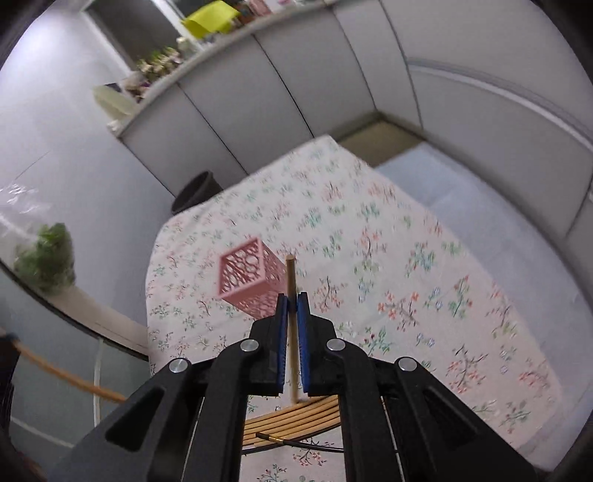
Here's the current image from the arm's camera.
**How far from point (319, 414) is point (362, 199)? Report lengths in centimeters. Roughly is fine.**
35 cm

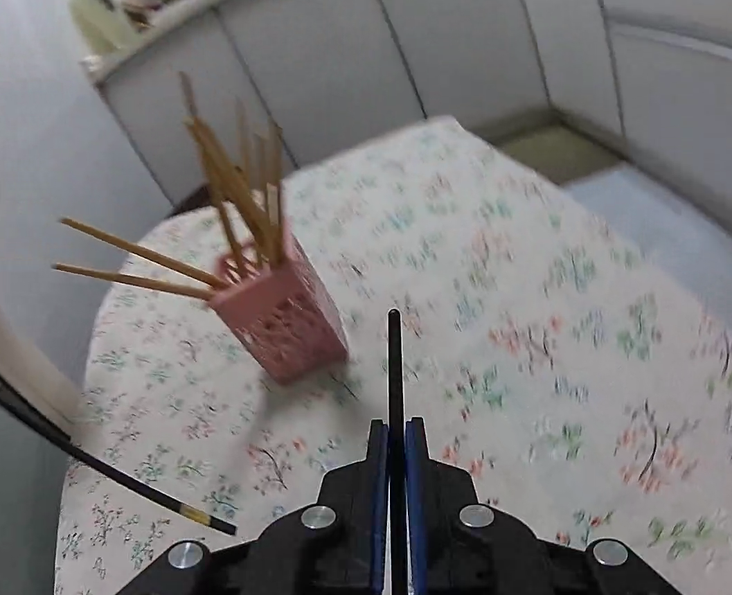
**How far from point (48, 353) is point (211, 72)? Report lengths in centimeters. Roughly is fine.**
82 cm

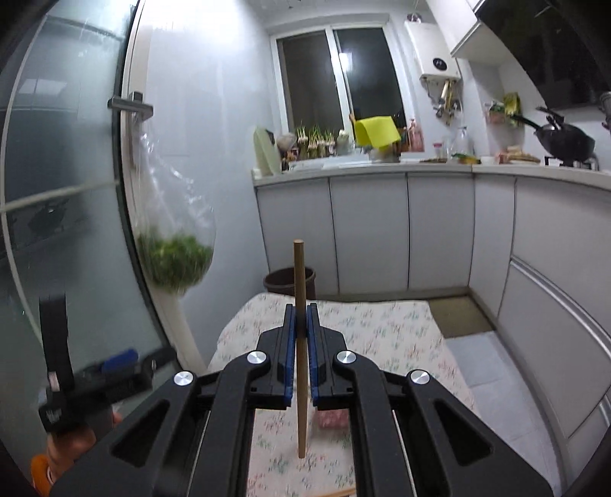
**How far from point (420, 324) is point (296, 211)? Report lengths in centimeters. Roughly is fine.**
84 cm

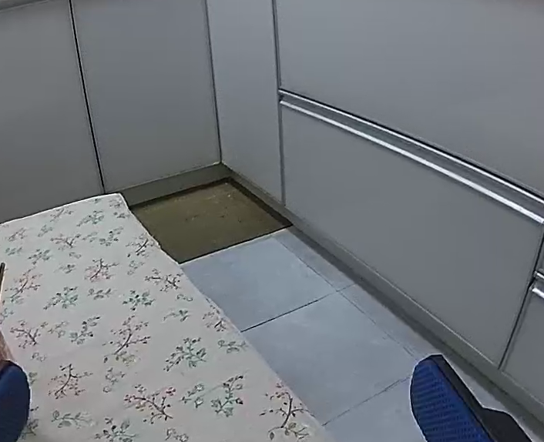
**How far from point (426, 224) is point (102, 76)? Report lengths in centimeters. Roughly is fine.**
95 cm

